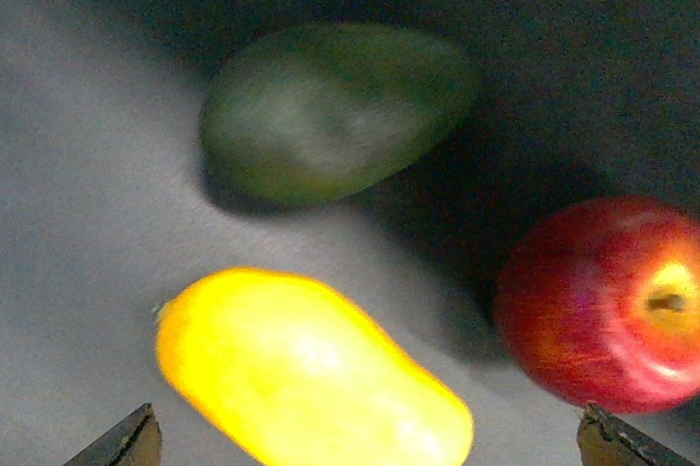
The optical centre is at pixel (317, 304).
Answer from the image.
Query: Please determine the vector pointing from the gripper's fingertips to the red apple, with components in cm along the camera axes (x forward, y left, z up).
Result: 5.6, -8.5, 2.2
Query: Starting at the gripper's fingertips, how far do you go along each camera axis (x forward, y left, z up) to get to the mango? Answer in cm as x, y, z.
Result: 6.0, 1.0, -0.2
